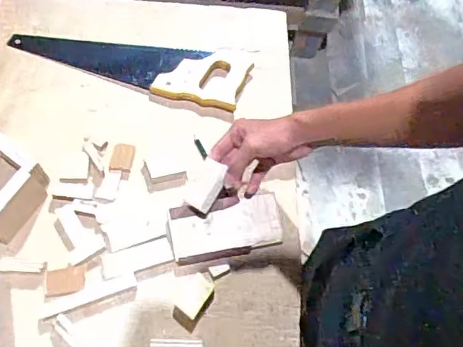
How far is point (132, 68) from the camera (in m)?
0.808
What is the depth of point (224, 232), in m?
0.659
